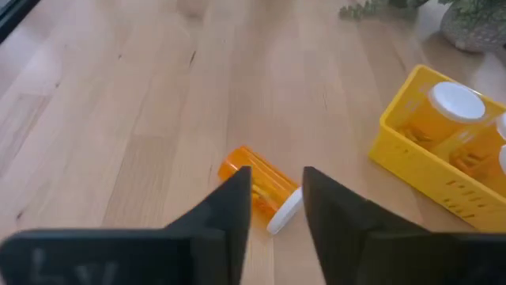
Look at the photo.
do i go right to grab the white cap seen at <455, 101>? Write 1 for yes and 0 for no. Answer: 1
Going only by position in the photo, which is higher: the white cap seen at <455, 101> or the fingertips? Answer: the white cap seen at <455, 101>
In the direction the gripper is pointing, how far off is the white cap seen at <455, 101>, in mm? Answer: 127 mm
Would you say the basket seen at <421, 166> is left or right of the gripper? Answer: right
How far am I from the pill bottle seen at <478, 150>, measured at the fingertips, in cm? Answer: 24.2 cm
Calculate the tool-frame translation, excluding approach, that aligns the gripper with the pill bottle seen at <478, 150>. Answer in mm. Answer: 203 mm right / 36 mm down
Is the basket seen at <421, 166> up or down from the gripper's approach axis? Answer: down
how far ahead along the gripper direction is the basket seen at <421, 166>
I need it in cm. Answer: 10.5 cm
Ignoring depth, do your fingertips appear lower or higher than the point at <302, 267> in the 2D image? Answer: higher
